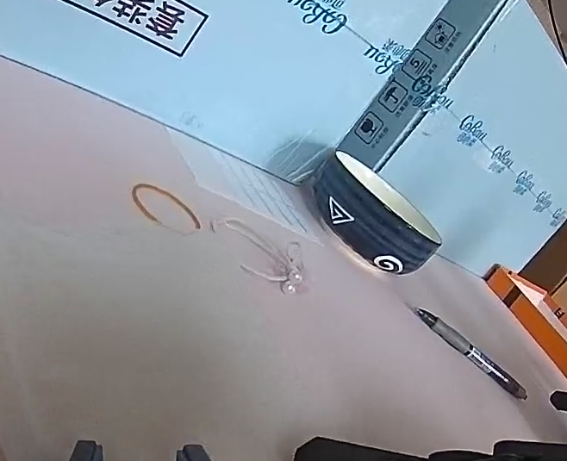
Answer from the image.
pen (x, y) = (470, 349)
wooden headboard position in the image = Wooden headboard not found
